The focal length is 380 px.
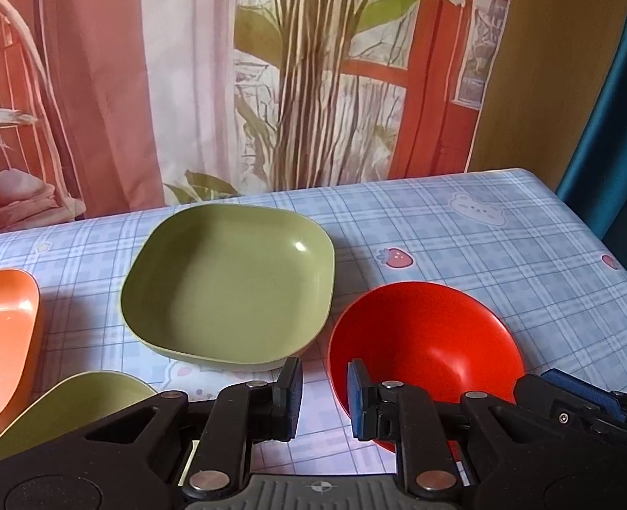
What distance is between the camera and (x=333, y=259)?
0.282m

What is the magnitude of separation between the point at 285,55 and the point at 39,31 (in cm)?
27.4

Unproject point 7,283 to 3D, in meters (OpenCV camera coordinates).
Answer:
(-0.258, 0.020, 0.249)

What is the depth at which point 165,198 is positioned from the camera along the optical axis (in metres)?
0.472

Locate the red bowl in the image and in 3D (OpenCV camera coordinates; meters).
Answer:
(425,334), at (0.077, 0.054, 0.253)

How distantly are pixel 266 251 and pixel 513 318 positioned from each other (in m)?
0.219

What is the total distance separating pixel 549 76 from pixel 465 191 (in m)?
0.246

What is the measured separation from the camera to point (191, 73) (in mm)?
368

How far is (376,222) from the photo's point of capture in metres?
0.372

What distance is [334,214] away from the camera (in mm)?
377

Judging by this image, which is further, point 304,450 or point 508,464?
point 304,450

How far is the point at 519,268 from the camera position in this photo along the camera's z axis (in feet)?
1.110

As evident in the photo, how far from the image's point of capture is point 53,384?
220mm

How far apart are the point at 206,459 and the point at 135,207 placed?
1.554 ft

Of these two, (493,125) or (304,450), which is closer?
(304,450)

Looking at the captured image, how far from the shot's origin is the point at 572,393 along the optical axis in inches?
6.10

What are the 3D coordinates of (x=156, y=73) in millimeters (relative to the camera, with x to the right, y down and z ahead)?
(-168, -196, 358)

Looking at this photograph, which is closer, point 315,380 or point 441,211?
point 315,380
